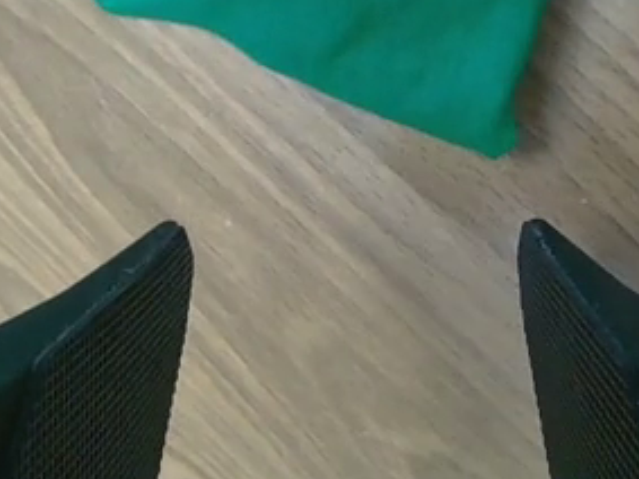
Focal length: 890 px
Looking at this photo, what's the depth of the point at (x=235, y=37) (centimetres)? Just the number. 15.4
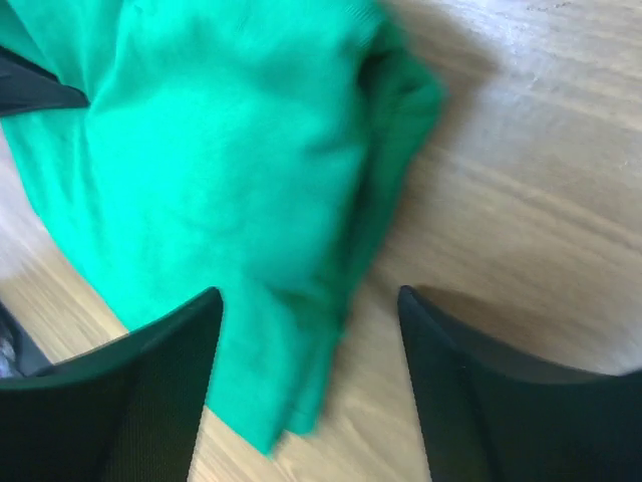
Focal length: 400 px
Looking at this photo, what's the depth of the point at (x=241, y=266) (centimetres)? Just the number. 16.4
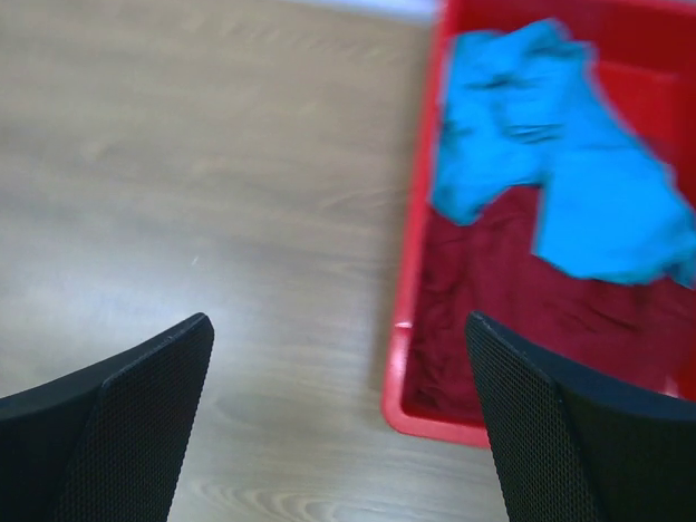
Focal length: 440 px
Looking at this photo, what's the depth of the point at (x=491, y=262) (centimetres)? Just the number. 37.7
